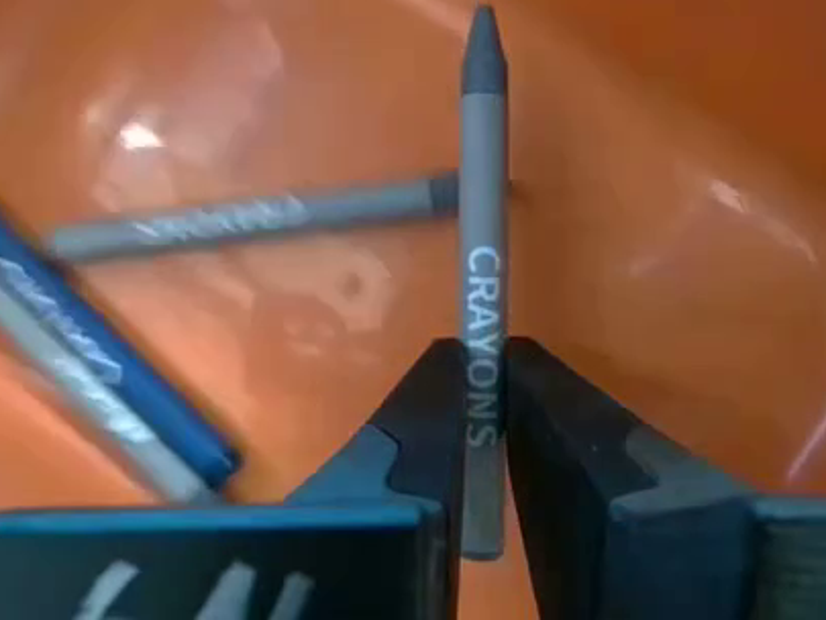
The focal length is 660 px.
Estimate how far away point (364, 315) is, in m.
0.130
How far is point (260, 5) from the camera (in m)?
0.128
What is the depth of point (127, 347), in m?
0.131
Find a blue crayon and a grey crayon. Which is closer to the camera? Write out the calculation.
Blue crayon: at (78, 329), depth ≈ 12.8 cm
Grey crayon: at (480, 235), depth ≈ 9.6 cm
Comparison: 9.6 < 12.8
Closer: grey crayon
